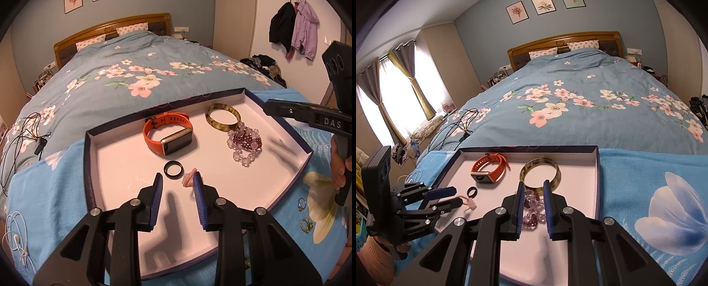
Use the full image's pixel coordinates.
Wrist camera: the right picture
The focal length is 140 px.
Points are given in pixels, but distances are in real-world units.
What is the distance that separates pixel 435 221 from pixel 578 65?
5.019 feet

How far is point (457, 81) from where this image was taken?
2.007m

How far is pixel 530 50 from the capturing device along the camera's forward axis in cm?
164.8

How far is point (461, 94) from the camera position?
2146mm

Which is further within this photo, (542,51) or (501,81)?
(542,51)

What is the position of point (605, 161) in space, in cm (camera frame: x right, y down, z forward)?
(10.7, 1.3, 17.9)

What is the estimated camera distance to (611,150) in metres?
0.185

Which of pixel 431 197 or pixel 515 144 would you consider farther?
pixel 515 144

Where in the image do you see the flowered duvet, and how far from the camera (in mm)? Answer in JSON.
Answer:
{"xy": [576, 103], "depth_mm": 481}

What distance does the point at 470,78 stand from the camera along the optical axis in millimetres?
2237

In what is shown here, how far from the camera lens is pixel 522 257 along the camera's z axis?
122 millimetres

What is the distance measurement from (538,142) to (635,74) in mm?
927

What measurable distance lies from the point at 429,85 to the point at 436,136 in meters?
1.831

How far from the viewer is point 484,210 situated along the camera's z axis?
0.185 meters

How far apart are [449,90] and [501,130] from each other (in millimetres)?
2233

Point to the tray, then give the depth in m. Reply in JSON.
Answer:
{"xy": [597, 176], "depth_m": 0.154}

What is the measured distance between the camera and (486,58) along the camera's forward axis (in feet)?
6.638

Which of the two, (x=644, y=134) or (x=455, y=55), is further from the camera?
(x=455, y=55)

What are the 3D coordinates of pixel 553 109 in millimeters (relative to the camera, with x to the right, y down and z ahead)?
(75, -154, 458)

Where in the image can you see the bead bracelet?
(532,211)
